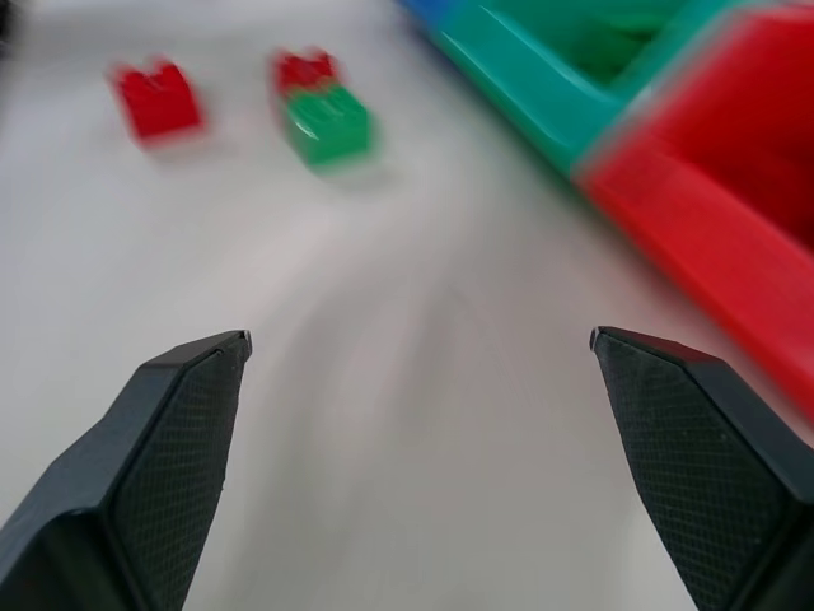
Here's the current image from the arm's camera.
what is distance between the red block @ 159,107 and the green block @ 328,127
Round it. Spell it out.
three inches
